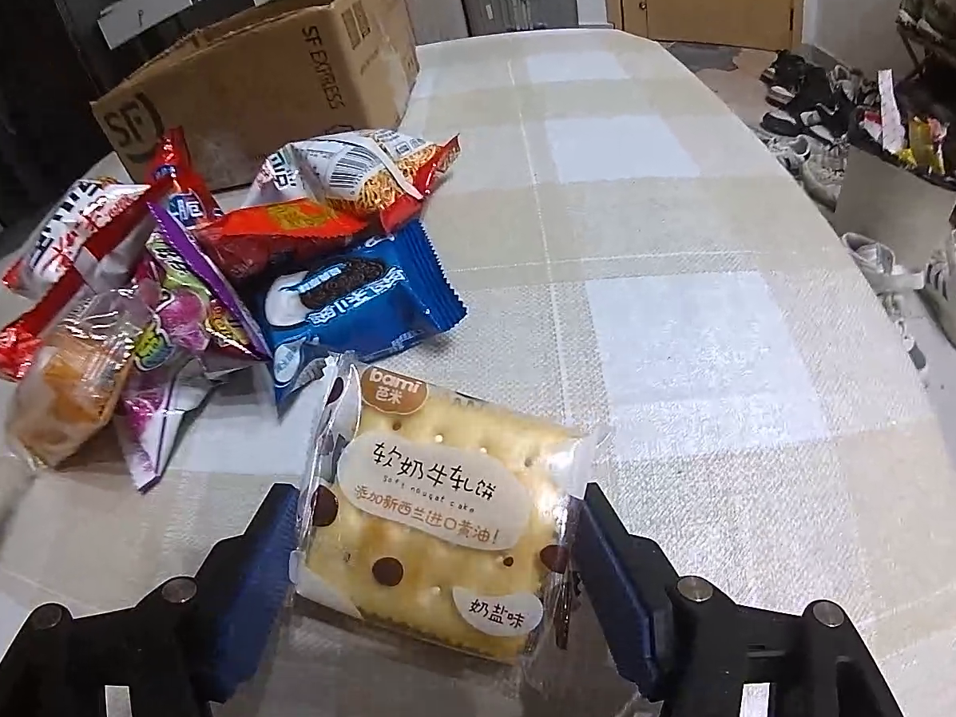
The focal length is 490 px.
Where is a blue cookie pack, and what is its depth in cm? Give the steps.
Pixel: (374, 299)
Edges: (271, 344), (441, 269)
Apparent size = sqrt((441 - 271)^2 + (344 - 269)^2) = 186 px
Physical size ≈ 7.2 cm
Depth = focal length * physical size / apparent size = 490 * 7.2 / 186 = 19.0 cm
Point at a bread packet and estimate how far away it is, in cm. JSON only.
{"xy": [436, 497], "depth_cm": 10.7}
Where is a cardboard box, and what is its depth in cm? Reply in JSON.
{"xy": [325, 58], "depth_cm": 23.6}
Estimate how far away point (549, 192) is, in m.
0.242
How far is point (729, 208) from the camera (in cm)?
21.5
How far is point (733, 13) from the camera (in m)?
1.490
